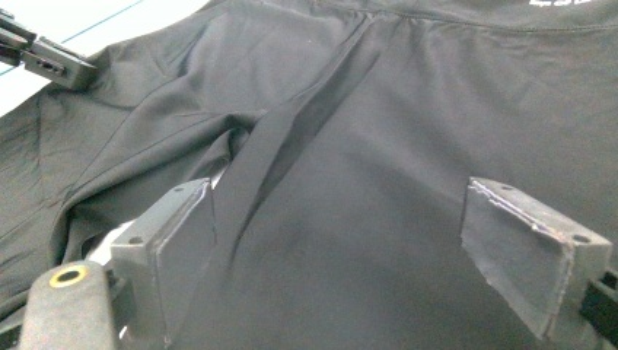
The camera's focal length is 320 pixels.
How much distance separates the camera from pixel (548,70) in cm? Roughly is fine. 18 centimeters.
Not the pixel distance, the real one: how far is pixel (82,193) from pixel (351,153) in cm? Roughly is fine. 14 centimeters.
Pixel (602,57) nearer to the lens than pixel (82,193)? No.
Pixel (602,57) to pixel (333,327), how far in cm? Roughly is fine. 21 centimeters.
